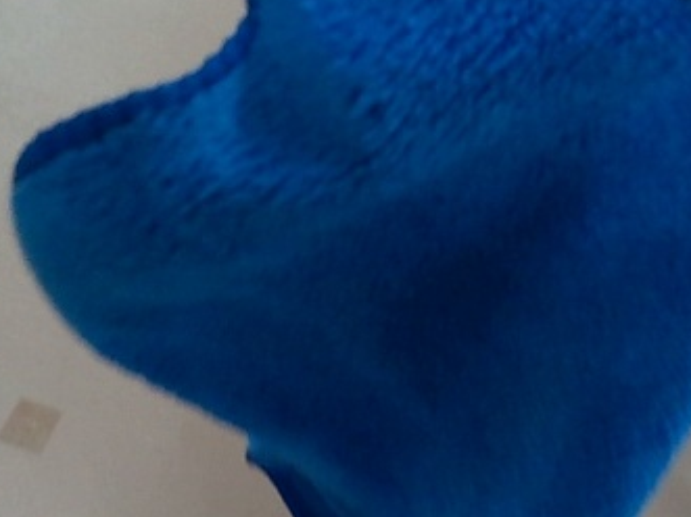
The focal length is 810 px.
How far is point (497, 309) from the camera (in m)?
0.148
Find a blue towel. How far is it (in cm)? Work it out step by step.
Position in the image: (447, 236)
Opposite edges: (132, 93), (688, 428)
Span in the image = sqrt((688 - 132)^2 + (428 - 93)^2) = 649 px
Actual span ≈ 11.1 cm
Depth = focal length * actual span / span in the image = 810 * 11.1 / 649 = 13.9 cm
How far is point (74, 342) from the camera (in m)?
0.499
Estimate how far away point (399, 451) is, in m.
0.177
